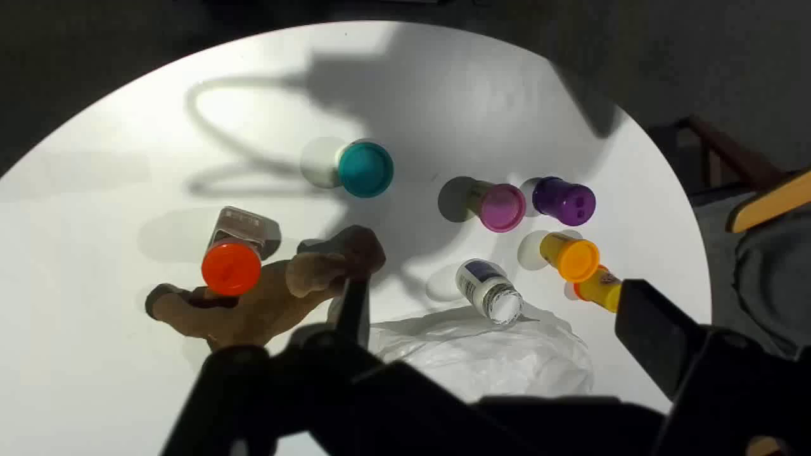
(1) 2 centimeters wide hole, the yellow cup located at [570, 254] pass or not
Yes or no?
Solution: no
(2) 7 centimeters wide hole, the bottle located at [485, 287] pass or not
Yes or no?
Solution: yes
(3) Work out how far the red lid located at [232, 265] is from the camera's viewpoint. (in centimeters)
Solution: 37.0 centimeters
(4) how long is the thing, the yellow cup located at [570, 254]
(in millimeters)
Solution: 66 millimeters
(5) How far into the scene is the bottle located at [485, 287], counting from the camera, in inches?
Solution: 19.3 inches
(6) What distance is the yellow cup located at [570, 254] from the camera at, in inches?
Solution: 20.4 inches
